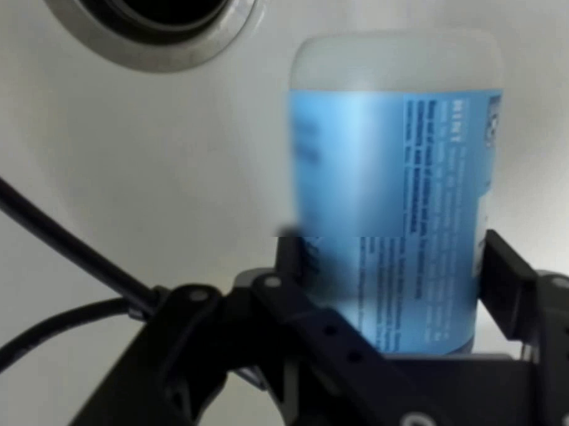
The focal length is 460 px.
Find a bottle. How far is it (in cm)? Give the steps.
Location: (396, 189)
Endpoints: (293, 188), (489, 194)
Span in the image = √((489 − 293)² + (194 − 188)²) = 196 px
Actual span ≈ 6.0 cm
Depth = focal length × actual span ÷ span in the image = 460 × 6.0 ÷ 196 = 14.1 cm
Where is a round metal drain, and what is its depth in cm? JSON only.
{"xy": [159, 56], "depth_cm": 25.4}
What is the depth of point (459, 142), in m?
0.125
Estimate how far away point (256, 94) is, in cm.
26.0
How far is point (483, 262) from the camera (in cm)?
15.0
